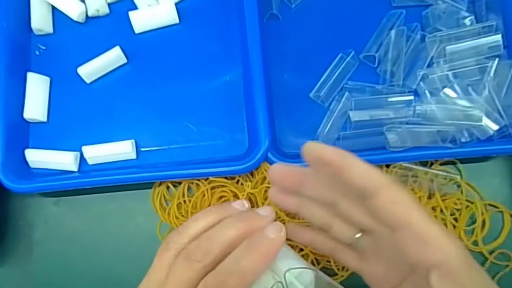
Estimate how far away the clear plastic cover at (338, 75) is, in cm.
35.6
